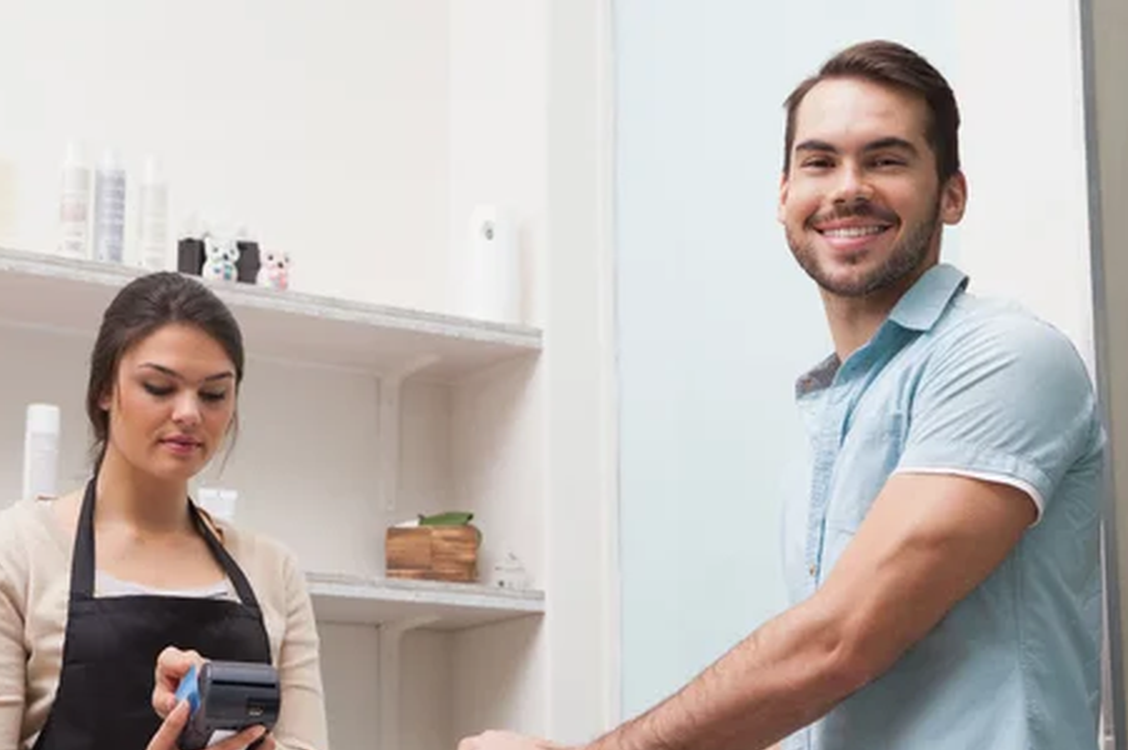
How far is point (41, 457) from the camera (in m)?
3.01
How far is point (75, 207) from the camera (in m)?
3.10
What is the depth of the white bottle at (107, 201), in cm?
312.9
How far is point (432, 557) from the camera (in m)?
3.38
